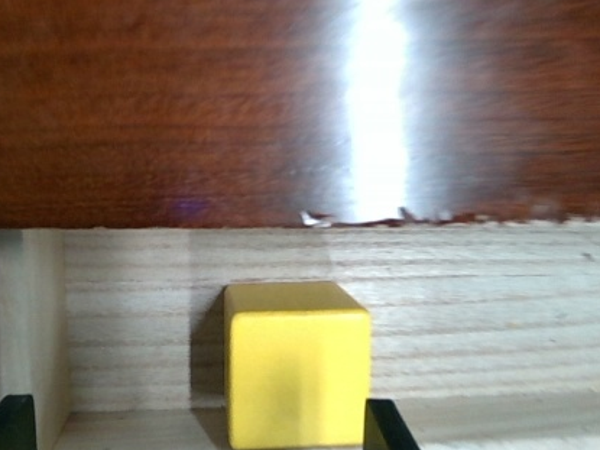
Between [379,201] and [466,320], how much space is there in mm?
124

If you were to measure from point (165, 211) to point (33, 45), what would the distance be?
0.180 feet

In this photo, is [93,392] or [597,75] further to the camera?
[93,392]

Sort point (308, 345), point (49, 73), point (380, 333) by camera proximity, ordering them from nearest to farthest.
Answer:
point (49, 73), point (308, 345), point (380, 333)

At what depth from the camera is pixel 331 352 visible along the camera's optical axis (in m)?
0.199

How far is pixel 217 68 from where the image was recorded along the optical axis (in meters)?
0.145

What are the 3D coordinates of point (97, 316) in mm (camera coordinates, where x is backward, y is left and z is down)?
(-228, 85, 38)

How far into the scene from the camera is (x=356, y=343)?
0.201 metres

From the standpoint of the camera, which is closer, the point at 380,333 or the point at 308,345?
the point at 308,345

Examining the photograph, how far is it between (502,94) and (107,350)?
17.8 cm

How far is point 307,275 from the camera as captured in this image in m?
0.243

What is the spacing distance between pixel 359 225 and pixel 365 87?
0.037 m

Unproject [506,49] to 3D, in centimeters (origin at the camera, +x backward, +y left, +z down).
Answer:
(-15.8, -5.6, -4.8)

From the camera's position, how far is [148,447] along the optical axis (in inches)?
8.05

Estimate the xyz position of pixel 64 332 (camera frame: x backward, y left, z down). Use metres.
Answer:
(-0.220, 0.096, 0.044)

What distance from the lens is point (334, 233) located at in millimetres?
243

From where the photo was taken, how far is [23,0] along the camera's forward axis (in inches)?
5.32

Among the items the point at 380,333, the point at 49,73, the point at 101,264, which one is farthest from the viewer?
the point at 380,333

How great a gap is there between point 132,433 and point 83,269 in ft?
0.224

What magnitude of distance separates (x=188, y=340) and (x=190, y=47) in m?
0.135

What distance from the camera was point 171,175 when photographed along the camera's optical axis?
0.474 ft

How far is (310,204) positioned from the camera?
151 millimetres

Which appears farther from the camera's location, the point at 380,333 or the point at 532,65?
the point at 380,333
